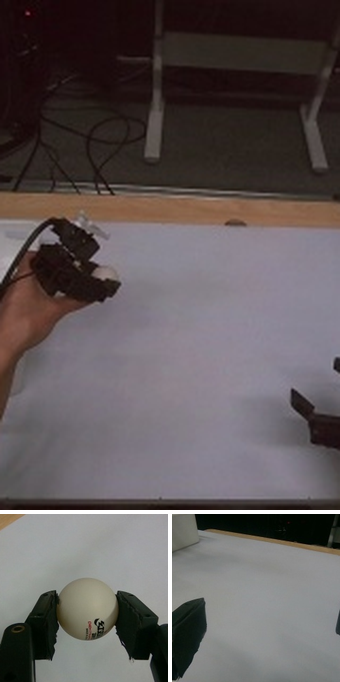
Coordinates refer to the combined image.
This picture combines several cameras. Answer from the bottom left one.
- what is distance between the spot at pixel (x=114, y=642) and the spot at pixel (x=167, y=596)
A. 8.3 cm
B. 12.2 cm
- B
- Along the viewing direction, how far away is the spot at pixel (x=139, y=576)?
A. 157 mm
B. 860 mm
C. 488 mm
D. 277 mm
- D
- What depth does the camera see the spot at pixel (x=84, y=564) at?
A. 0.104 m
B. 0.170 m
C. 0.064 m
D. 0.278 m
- D
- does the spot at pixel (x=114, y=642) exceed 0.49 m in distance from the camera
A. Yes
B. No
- B
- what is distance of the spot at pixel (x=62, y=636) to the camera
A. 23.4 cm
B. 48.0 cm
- A
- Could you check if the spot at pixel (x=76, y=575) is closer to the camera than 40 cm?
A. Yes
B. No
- A
